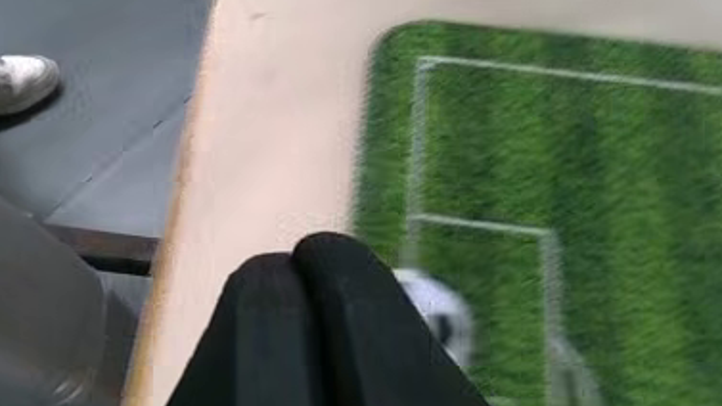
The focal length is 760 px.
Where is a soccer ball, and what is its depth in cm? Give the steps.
Position in the image: (443, 309)
Endpoints: (417, 270), (471, 352)
Span in the image = √((471 − 417)² + (352 − 270)²) = 98 px
Physical span ≈ 1.9 cm
Distance = focal length × physical span / span in the image = 760 × 1.9 / 98 = 14.7 cm
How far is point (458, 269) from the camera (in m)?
0.156
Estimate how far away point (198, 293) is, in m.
0.157
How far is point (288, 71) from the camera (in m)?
0.188
